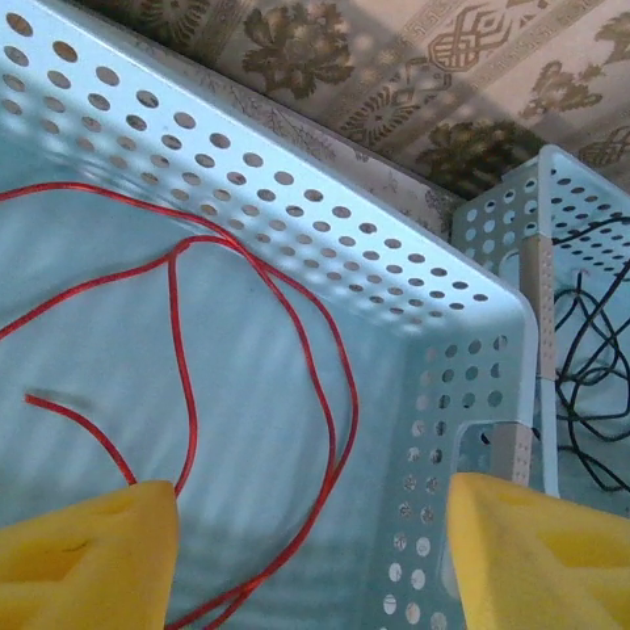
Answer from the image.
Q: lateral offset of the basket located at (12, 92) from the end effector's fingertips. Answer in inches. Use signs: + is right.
-4.5
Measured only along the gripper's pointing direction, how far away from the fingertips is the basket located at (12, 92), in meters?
0.144
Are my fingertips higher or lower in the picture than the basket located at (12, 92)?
lower
